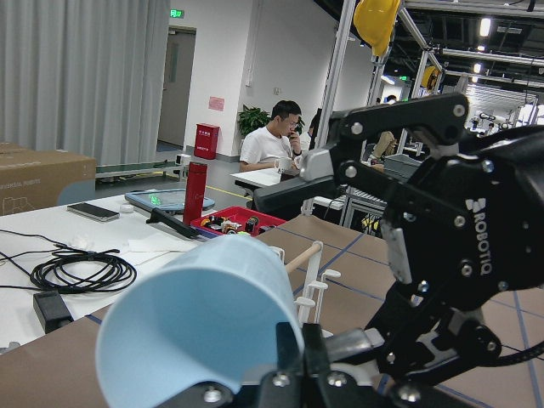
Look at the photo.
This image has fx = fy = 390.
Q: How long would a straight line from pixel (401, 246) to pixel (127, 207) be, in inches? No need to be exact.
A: 53 inches
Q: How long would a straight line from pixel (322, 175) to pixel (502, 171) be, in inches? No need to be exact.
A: 3 inches
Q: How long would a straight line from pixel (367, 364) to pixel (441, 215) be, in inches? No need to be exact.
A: 3 inches
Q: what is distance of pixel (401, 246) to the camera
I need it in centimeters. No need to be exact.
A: 19 centimeters
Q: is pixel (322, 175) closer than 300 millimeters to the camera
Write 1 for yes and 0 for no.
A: 1
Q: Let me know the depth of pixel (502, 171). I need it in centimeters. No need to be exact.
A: 18 centimeters
